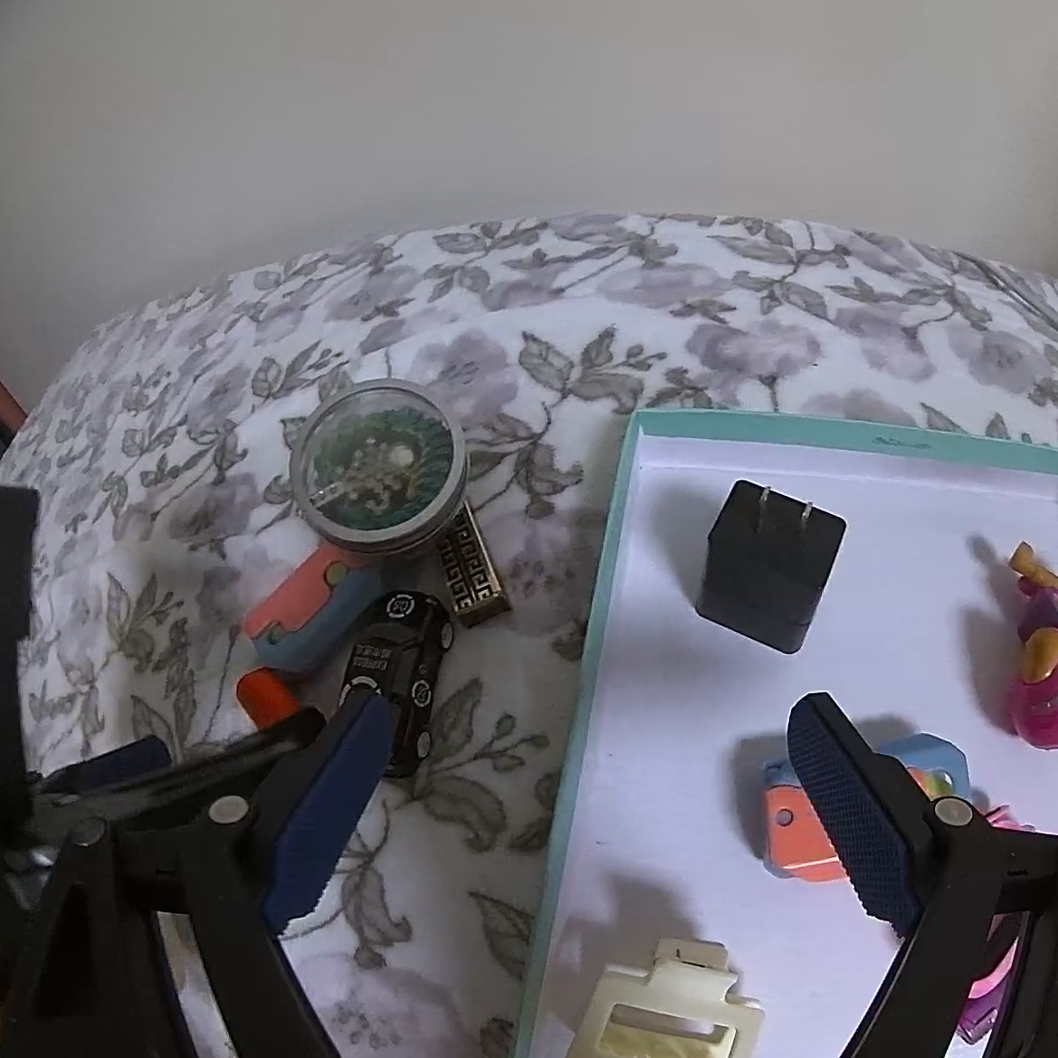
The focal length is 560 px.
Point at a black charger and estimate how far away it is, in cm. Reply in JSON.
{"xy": [771, 564], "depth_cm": 15.4}
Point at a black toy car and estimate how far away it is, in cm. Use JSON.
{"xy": [400, 677], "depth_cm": 18.4}
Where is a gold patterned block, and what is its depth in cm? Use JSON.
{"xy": [472, 568], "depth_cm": 21.3}
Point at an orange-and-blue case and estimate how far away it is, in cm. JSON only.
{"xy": [803, 831], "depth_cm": 13.8}
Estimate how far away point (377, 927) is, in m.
0.157
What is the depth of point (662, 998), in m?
0.116
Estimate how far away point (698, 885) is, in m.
0.153
